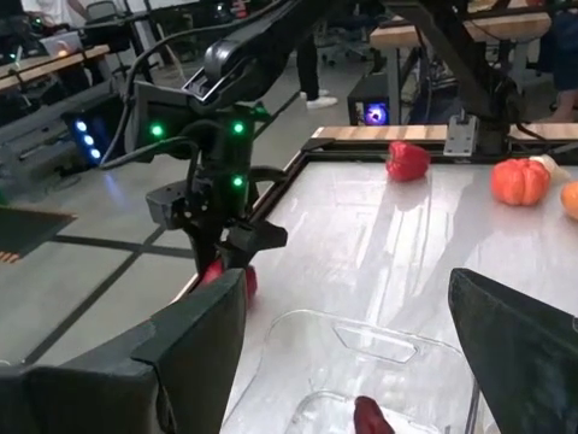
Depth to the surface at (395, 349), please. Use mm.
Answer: 417 millimeters.
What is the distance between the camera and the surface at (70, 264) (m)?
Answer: 2.267 meters.
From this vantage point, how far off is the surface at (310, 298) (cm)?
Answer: 50.6 centimeters.
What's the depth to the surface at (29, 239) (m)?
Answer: 2.603 meters.
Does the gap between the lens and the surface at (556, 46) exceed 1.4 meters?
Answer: Yes.
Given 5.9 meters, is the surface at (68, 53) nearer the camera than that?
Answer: Yes.
